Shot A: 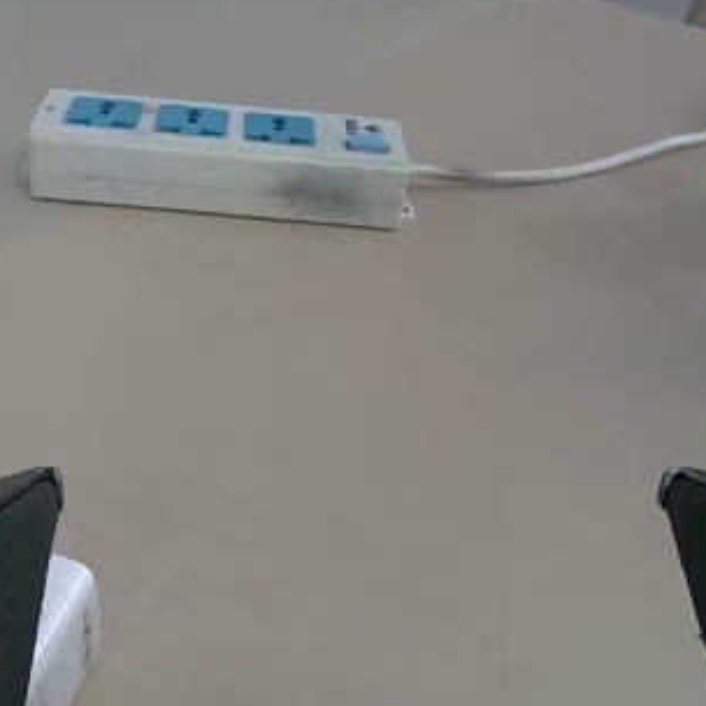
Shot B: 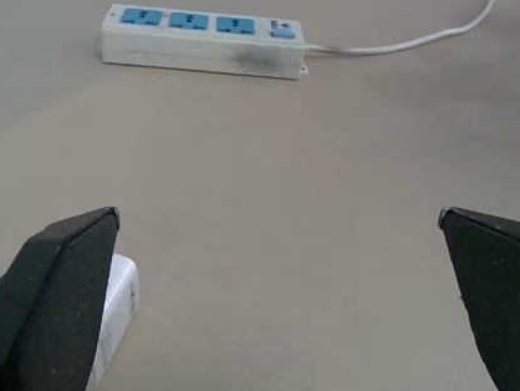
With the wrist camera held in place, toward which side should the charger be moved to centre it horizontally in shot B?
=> right
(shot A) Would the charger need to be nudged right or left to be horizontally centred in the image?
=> right
